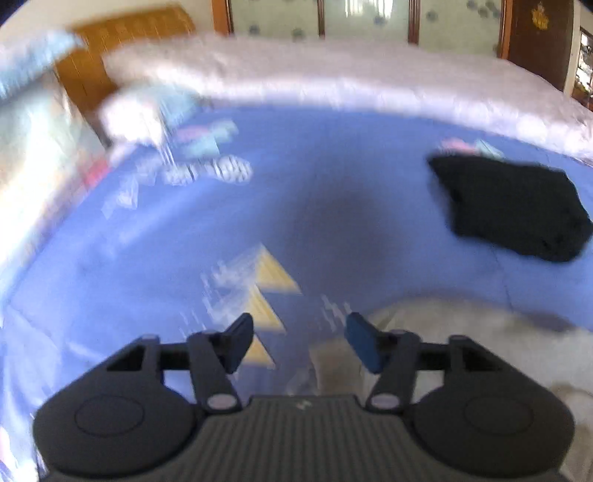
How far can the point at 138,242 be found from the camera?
0.327m

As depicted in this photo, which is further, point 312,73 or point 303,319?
point 312,73

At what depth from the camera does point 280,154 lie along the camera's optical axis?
1.476 ft

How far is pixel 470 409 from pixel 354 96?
64.9 centimetres

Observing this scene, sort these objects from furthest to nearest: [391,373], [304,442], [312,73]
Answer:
[312,73]
[391,373]
[304,442]

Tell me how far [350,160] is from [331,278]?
23.6 cm

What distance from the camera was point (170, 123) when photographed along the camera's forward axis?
1.884 feet

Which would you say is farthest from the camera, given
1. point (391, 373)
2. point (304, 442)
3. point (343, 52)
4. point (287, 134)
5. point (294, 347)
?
point (343, 52)

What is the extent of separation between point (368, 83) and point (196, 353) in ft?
2.196

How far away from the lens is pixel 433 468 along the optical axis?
0.119ft

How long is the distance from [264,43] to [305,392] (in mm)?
1296

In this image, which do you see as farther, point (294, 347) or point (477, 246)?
point (477, 246)

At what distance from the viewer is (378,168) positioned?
412mm

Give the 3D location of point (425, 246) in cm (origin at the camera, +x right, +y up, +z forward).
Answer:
(14.4, 1.1, 30.3)

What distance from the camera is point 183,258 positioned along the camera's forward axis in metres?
0.306

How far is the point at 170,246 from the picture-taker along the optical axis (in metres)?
0.320

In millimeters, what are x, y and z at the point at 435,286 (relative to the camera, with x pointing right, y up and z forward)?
(139, -32, 267)

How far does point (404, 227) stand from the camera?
1.066 feet

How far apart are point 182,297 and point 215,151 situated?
1.014 ft

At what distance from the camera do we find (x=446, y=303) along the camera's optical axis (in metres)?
0.253

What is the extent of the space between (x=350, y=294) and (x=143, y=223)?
0.991ft

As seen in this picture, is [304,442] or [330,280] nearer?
[304,442]

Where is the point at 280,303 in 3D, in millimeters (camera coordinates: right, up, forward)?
(-23, -46, 265)
